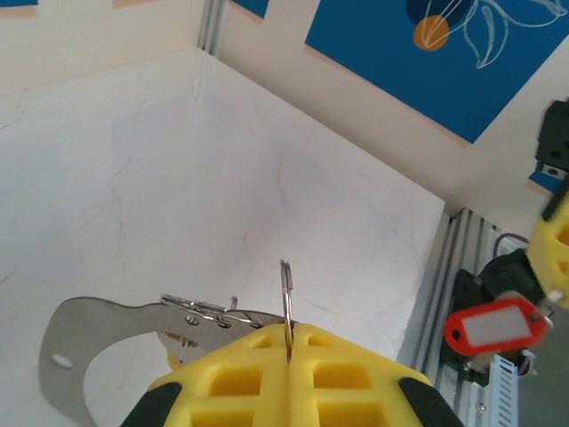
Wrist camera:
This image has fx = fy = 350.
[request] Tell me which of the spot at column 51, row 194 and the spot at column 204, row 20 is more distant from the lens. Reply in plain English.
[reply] The spot at column 204, row 20 is the farther one.
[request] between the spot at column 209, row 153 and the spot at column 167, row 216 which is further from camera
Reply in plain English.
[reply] The spot at column 209, row 153 is farther.
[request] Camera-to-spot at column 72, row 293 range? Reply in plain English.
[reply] Looks like 14.9 inches.
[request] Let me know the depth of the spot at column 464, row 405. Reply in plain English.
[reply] Looks like 17.7 inches.
